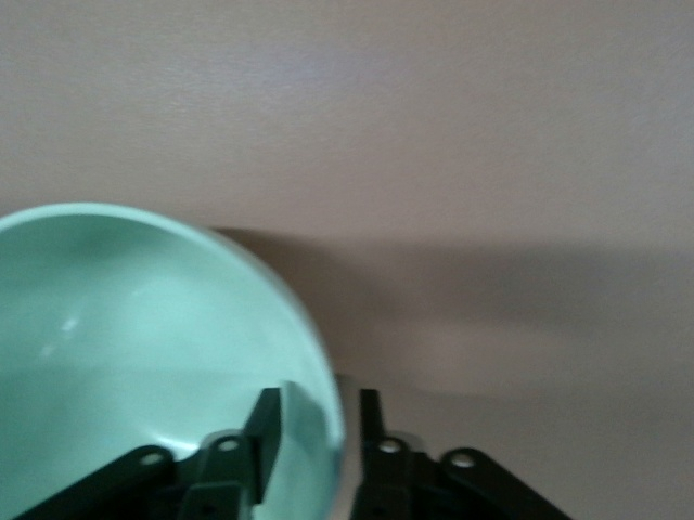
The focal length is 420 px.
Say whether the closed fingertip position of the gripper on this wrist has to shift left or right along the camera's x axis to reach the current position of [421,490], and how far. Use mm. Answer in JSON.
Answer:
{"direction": "right", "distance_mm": 29}

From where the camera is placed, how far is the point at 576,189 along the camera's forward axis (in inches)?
6.01

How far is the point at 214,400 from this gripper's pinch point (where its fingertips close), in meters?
0.046

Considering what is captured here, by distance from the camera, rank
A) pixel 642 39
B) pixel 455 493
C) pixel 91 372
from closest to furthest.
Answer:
pixel 455 493 → pixel 642 39 → pixel 91 372

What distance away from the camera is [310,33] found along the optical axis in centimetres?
15.1

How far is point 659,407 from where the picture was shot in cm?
16.5

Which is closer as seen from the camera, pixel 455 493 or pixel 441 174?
pixel 455 493

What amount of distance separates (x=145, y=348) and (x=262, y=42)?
5.01 inches

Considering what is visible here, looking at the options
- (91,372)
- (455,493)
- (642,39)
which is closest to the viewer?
(455,493)

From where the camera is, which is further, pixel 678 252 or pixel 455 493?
pixel 678 252

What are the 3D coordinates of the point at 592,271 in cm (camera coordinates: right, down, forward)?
(9.2, 0.4, 15.8)

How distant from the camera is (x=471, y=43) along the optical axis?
0.147 metres

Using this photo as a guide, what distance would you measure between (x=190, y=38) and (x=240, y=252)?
0.087m

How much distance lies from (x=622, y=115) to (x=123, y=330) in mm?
204

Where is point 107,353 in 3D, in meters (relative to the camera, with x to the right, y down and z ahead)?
(-0.097, 0.037, 0.166)

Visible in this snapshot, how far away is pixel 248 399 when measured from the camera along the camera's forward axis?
0.171m

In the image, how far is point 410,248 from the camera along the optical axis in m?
0.162

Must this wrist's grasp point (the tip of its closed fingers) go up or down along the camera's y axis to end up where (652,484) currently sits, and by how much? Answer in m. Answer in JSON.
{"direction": "down", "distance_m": 0.033}

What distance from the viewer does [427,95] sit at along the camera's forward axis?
0.151 meters

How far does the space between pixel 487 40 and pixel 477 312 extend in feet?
0.326

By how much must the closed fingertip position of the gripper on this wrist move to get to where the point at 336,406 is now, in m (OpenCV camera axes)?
(0.007, -0.014, -0.033)

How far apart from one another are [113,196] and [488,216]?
148mm

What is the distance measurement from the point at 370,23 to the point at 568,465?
0.628 ft

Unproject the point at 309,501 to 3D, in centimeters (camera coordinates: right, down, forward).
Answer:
(-1.3, 8.0, 14.0)

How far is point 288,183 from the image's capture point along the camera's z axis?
161mm

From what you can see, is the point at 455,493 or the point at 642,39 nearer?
the point at 455,493

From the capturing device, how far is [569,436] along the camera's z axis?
171 mm
